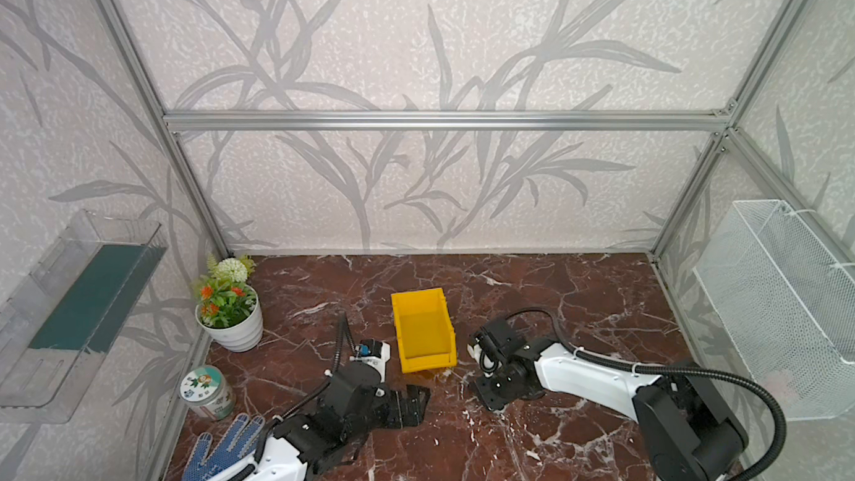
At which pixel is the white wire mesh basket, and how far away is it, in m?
(831, 358), 0.616 m
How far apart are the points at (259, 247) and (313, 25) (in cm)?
62.0
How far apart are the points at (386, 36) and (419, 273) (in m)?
0.553
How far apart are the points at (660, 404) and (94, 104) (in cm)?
98.8
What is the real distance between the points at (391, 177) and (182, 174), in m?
0.476
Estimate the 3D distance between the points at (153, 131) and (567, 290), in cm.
101.2
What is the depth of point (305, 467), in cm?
56.2
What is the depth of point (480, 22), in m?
0.844
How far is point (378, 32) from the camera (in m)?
0.853
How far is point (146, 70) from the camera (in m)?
0.877
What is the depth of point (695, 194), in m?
1.094
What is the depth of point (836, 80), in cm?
74.9
